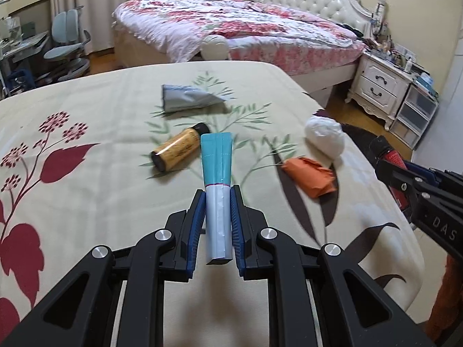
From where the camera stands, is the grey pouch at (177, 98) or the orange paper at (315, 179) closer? the orange paper
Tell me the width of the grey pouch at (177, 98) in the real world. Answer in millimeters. 29 millimeters
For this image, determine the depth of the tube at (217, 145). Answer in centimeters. 14.8 centimeters
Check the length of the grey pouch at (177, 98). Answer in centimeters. 8.3 centimeters
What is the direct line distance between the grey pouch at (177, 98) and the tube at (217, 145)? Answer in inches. 5.5 inches
